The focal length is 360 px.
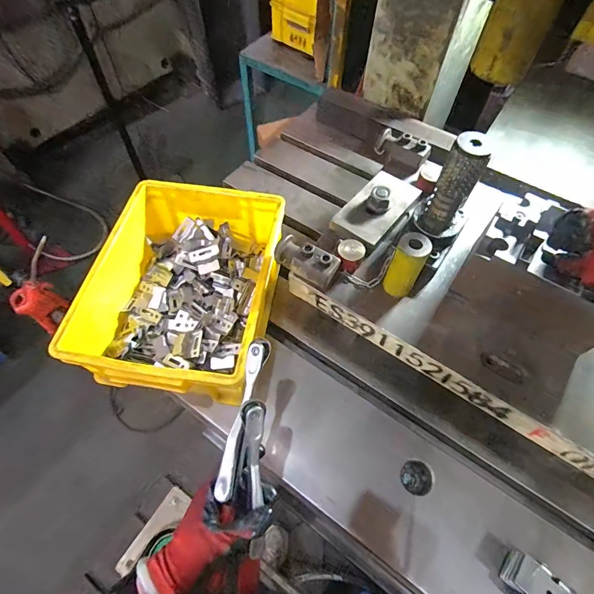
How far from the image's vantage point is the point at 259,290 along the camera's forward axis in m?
0.525

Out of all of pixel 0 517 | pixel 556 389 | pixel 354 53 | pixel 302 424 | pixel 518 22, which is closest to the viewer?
pixel 518 22

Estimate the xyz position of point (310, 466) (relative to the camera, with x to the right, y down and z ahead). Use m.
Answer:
(0.020, 0.252, 0.537)

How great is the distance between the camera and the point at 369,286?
52.4 centimetres

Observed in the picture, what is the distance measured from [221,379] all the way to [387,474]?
290mm

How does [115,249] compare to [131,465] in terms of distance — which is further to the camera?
[131,465]

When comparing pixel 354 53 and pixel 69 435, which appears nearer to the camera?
pixel 354 53

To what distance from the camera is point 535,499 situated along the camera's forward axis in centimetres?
50.4

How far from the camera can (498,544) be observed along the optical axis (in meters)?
0.476

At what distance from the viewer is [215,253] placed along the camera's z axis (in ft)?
2.097

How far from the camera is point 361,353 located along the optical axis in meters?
0.624

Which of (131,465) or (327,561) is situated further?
(131,465)

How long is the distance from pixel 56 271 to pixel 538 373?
2098 mm

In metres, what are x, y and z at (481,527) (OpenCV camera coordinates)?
(0.250, 0.312, 0.491)

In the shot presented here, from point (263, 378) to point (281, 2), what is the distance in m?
1.294

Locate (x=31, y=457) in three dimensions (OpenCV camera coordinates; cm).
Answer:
(-107.7, 65.1, 147.0)

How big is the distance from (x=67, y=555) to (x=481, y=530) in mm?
1640

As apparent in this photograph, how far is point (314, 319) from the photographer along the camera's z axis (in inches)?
24.81

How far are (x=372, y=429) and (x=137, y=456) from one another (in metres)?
1.399

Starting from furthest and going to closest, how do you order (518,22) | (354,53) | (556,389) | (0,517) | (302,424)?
(0,517)
(354,53)
(302,424)
(556,389)
(518,22)

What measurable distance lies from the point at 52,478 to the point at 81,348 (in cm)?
132.2

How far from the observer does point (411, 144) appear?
25.19 inches

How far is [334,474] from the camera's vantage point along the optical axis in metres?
0.539
